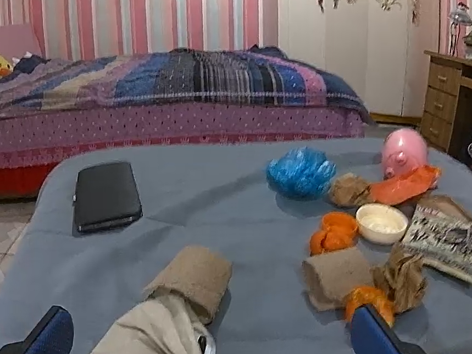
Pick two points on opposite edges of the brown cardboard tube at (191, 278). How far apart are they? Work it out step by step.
Actual size: about 5.0 cm
Opposite edges: (165, 267), (224, 293)
Apparent size = sqrt((224 - 165)^2 + (293 - 267)^2) = 64 px
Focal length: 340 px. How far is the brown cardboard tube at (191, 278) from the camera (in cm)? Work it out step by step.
Distance = focal length * actual size / apparent size = 340 * 5.0 / 64 = 26.6 cm
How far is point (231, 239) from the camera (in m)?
0.349
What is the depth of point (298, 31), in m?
2.304
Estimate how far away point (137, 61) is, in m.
1.987
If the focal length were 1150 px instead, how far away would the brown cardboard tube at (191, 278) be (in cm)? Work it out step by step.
Distance = focal length * actual size / apparent size = 1150 * 5.0 / 64 = 89.8 cm
